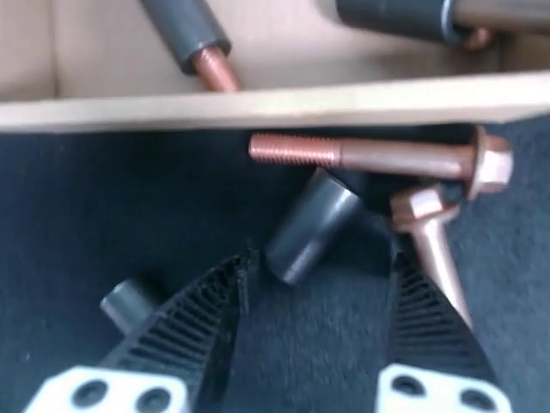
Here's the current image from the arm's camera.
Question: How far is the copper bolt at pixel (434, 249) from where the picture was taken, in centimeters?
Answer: 11.6 cm

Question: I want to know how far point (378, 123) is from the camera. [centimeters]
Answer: 11.7 cm

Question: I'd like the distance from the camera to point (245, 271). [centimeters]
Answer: 11.5 cm

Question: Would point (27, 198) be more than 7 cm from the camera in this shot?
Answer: Yes

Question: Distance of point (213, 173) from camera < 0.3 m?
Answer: Yes

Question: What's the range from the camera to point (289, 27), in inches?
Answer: 4.9 in

